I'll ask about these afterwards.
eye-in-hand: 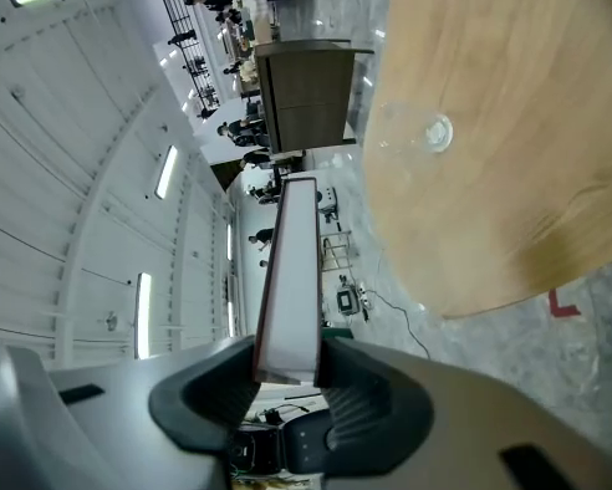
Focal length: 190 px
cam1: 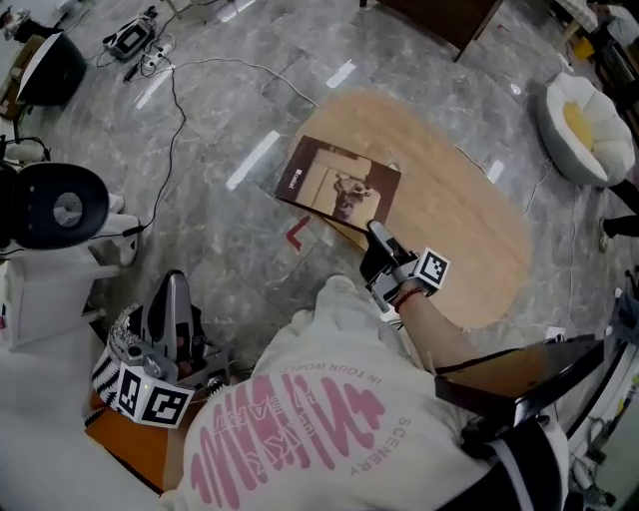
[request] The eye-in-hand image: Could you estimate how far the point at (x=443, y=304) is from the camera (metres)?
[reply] 0.32 meters
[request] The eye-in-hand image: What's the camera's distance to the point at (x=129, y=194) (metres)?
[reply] 1.79 meters
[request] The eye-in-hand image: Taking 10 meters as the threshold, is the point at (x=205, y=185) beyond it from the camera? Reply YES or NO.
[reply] NO
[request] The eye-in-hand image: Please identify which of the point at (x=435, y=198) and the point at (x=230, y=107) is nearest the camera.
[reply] the point at (x=435, y=198)
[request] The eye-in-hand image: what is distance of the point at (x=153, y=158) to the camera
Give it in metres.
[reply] 2.28 meters
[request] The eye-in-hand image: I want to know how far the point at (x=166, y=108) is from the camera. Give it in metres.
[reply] 2.46 meters
